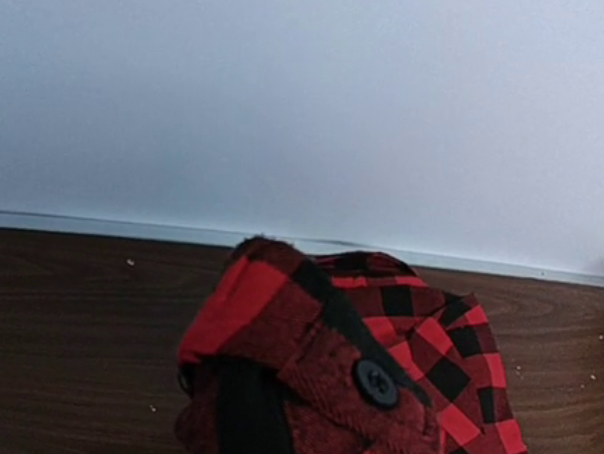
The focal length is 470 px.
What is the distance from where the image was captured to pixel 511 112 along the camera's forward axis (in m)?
0.46

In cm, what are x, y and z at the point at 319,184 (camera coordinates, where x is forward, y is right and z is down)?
(50.5, 1.9, -4.6)

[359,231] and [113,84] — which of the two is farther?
[359,231]

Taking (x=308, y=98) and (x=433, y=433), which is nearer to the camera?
(x=433, y=433)

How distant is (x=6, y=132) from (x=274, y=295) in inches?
17.01

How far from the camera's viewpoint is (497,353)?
465 millimetres

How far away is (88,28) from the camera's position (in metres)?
0.35

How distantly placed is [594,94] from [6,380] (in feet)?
2.15

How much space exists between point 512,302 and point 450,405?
0.720ft

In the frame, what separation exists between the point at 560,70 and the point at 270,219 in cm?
36.1

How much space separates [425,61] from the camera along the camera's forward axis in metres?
0.41

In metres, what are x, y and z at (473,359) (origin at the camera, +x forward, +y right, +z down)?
(0.453, 0.181, 0.136)

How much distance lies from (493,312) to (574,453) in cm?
20.2

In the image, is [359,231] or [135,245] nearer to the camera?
[135,245]

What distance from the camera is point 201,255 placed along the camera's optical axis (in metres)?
0.48

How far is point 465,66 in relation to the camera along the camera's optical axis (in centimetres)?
41.7

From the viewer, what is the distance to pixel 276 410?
0.08m

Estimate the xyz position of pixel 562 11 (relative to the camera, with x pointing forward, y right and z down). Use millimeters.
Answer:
(375, 250, -214)

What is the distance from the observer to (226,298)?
0.327ft

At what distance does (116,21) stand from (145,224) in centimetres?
23.3

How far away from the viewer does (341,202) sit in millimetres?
529

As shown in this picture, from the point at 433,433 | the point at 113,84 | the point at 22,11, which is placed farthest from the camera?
the point at 113,84

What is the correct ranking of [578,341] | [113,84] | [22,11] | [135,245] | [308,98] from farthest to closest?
[578,341] → [135,245] → [308,98] → [113,84] → [22,11]
